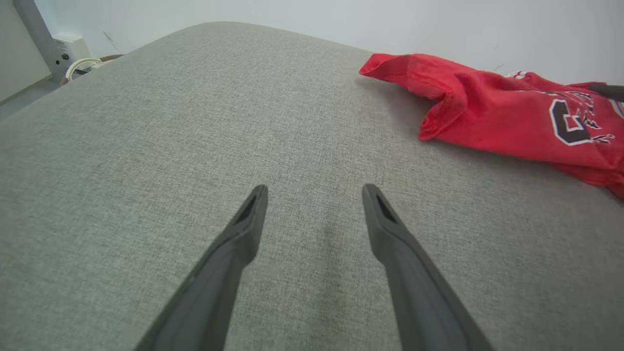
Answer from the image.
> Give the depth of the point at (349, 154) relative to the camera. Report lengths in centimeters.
18.3
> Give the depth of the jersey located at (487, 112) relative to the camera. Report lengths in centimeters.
18.5
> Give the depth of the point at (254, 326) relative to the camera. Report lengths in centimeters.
11.8
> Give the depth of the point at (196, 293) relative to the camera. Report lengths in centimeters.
6.0
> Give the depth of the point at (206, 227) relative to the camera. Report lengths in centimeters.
13.9
